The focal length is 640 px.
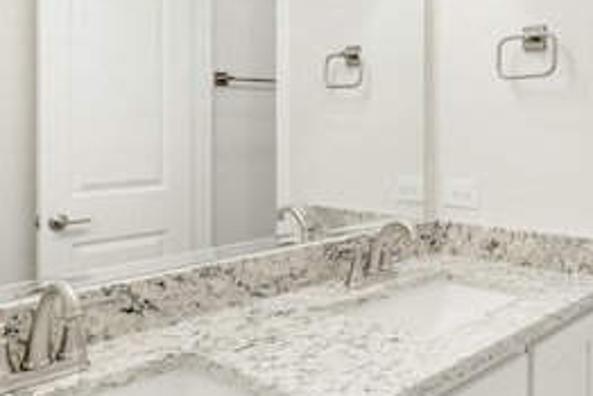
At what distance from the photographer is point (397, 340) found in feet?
4.00

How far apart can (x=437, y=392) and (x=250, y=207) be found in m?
0.68

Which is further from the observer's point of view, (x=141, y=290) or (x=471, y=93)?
(x=471, y=93)

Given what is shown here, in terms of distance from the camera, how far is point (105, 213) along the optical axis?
1.34 metres

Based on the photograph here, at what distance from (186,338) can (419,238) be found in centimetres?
87

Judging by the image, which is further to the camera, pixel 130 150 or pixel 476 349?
pixel 130 150

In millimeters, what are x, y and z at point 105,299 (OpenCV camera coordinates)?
(-331, 179, 1270)

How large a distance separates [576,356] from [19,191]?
47.2 inches

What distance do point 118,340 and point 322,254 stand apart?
568 mm

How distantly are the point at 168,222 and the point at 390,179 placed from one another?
72cm

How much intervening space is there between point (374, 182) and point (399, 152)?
0.42 feet

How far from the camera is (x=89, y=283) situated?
129cm

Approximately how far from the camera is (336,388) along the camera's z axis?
1.01m

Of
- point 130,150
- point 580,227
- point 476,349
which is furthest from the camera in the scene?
point 580,227

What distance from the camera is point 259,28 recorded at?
61.4 inches

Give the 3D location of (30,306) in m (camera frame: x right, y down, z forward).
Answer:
(-0.42, 0.17, 1.18)

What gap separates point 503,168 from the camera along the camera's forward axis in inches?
69.4

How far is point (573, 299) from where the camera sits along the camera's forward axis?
4.55 ft

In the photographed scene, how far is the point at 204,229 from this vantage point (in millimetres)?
1475

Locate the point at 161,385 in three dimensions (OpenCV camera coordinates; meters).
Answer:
(-0.21, 0.31, 1.16)

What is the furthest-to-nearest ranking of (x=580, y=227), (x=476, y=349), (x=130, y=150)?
(x=580, y=227) → (x=130, y=150) → (x=476, y=349)

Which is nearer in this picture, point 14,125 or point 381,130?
point 14,125

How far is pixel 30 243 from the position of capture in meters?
1.25
